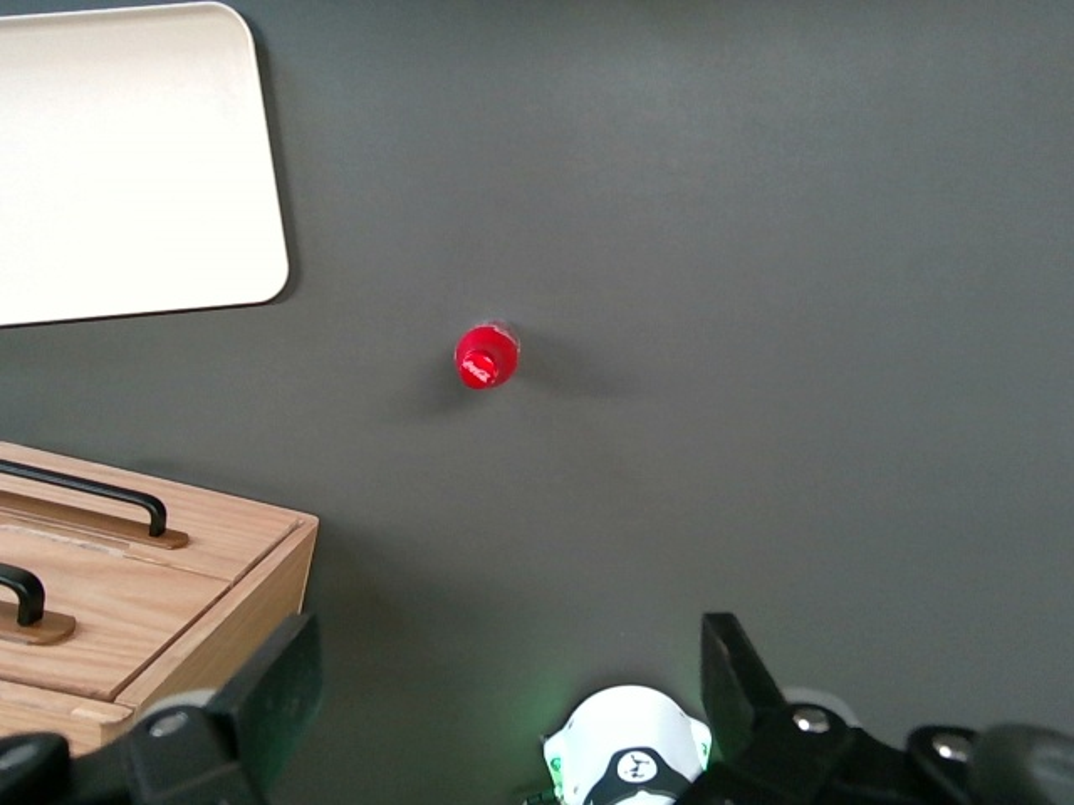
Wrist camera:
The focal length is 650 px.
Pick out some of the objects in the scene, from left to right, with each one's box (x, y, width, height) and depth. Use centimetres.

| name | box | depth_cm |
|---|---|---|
| wooden drawer box | [0, 443, 317, 310] | 43.9 |
| white tray | [0, 3, 289, 322] | 59.8 |
| red bottle | [455, 322, 65, 67] | 48.0 |

